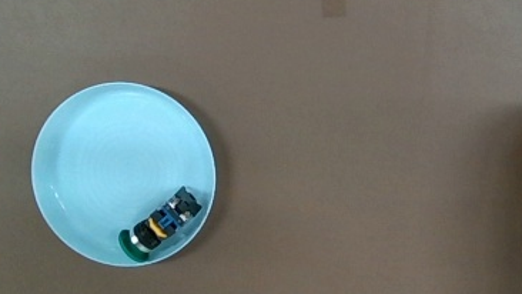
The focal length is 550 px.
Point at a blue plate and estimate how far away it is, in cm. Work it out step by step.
Position in the image: (116, 150)
Edge pixels: (123, 83), (123, 266)
Apparent size = 266 - 83 = 183 px
True size ~ 18.4 cm
Depth = focal length * true size / apparent size = 550 * 18.4 / 183 = 55.3 cm
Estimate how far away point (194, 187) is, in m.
0.561
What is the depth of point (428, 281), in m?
0.565
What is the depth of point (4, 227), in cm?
57.6
